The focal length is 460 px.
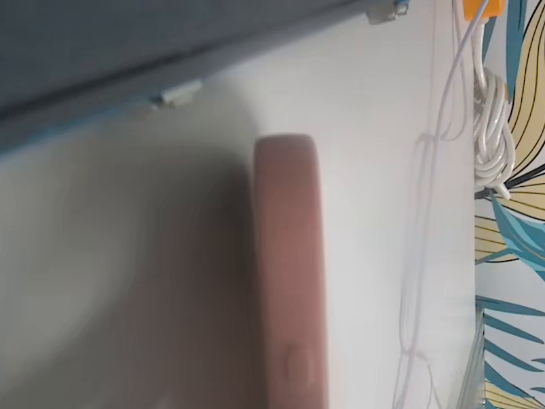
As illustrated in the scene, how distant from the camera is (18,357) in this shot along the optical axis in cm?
8.5

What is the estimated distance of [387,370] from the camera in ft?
0.834

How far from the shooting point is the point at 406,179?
27.7 centimetres

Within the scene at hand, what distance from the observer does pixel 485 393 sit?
0.649 metres

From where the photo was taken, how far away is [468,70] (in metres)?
0.437

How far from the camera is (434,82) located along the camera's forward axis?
326 millimetres

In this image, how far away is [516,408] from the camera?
644 millimetres

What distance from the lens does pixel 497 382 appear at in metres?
0.644

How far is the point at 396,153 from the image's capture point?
260 millimetres

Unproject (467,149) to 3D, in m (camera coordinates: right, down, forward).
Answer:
(0.199, -0.051, 0.448)
